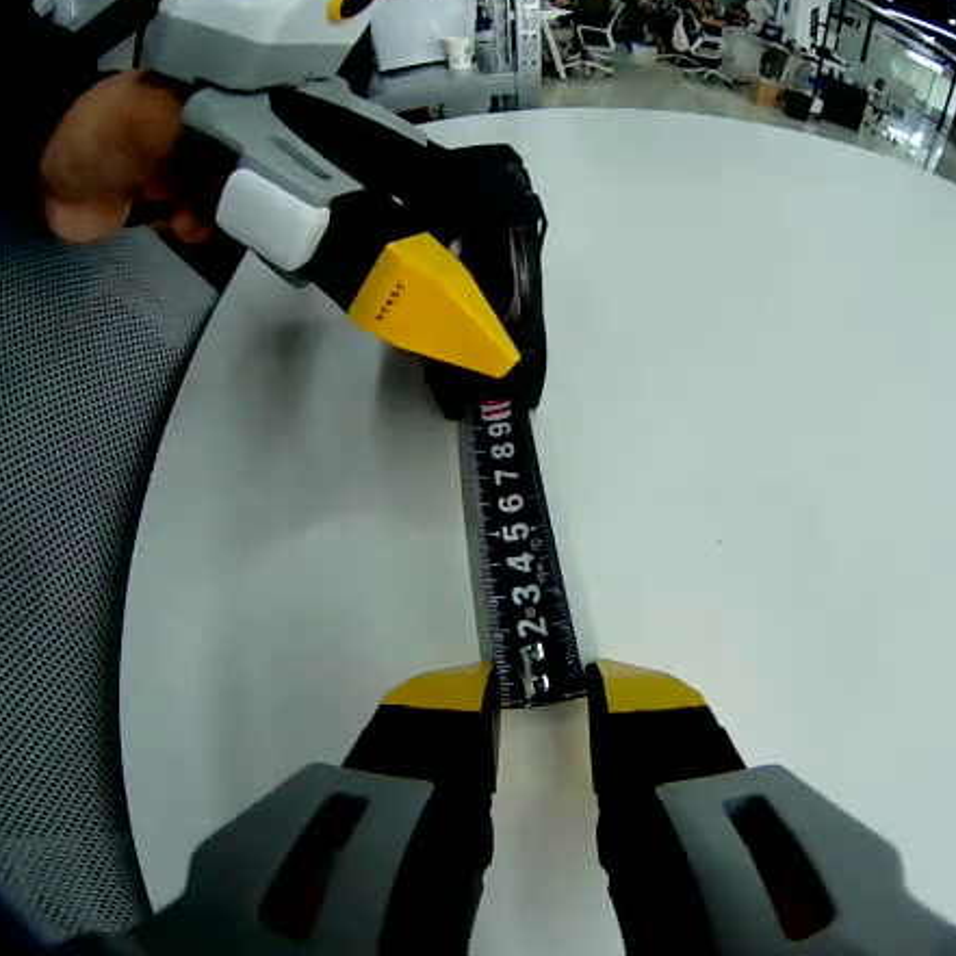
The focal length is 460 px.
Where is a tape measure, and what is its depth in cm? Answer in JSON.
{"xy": [530, 636], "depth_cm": 11.7}
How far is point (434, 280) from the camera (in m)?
0.117
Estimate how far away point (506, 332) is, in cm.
13.5
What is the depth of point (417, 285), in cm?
11.8
